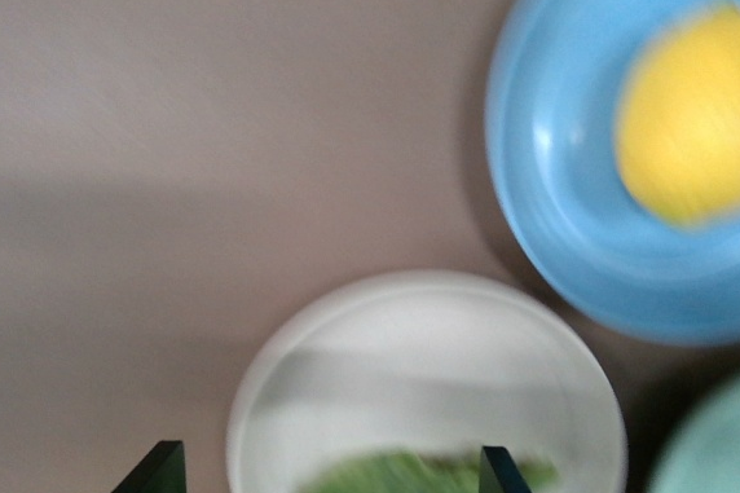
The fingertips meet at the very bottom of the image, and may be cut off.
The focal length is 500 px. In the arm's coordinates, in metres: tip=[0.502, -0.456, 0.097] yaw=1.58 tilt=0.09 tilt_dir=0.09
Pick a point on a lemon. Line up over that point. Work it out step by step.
Lemon: pixel (695, 118)
Spot straight below the gripper: (343, 369)
Error right in the image ~ 0.153 m
Error up in the image ~ 0.117 m
Image right, in the arm's axes = (cos(yaw), sin(yaw)) = (cos(1.58), sin(1.58)) = (-0.009, 1.000)
Image up, in the arm's axes = (-sin(yaw), cos(yaw)) = (-1.000, -0.009)
Move = error right * image right + error up * image up = 0.153 * (-0.009, 1.000) + 0.117 * (-1.000, -0.009) = (-0.118, 0.152) m
New position = tip + move = (0.502, -0.456) + (-0.118, 0.152) = (0.384, -0.304) m
Distance to move = sqrt((-0.118)**2 + 0.152**2) = 0.192 m
Lined up to begin with (within 0.02 m)? 0.192 >= 0.02, so no
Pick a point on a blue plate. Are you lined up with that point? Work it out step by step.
Blue plate: pixel (652, 280)
Spot straight below the gripper: (343, 369)
Error right in the image ~ 0.152 m
Error up in the image ~ 0.044 m
Image right, in the arm's axes = (cos(yaw), sin(yaw)) = (cos(1.58), sin(1.58)) = (-0.009, 1.000)
Image up, in the arm's axes = (-sin(yaw), cos(yaw)) = (-1.000, -0.009)
Move = error right * image right + error up * image up = 0.152 * (-0.009, 1.000) + 0.044 * (-1.000, -0.009) = (-0.045, 0.152) m
New position = tip + move = (0.502, -0.456) + (-0.045, 0.152) = (0.457, -0.304) m
Distance to move = sqrt((-0.045)**2 + 0.152**2) = 0.159 m
Lined up (within 0.02 m)? 0.159 >= 0.02, so no
